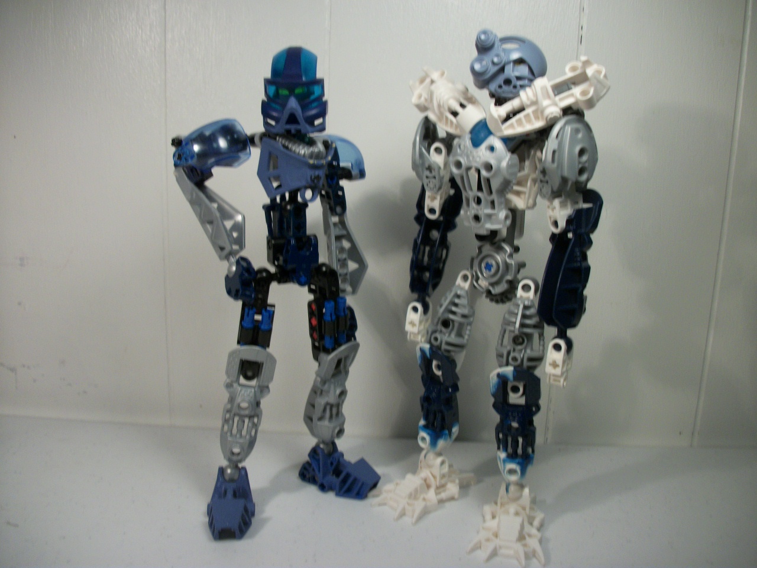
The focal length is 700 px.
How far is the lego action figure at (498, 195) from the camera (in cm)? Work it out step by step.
Opposite edges: (518, 36), (471, 551)
Real size: about 27.5 cm
Size in the image = sqrt((518 - 471)^2 + (551 - 36)^2) = 517 px
Distance from the camera = focal length * real size / size in the image = 700 * 27.5 / 517 = 37.2 cm
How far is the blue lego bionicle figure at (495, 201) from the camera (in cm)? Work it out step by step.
Opposite edges: (518, 36), (471, 550)
Real size: about 27.4 cm
Size in the image = sqrt((518 - 471)^2 + (550 - 36)^2) = 516 px
Distance from the camera = focal length * real size / size in the image = 700 * 27.4 / 516 = 37.2 cm
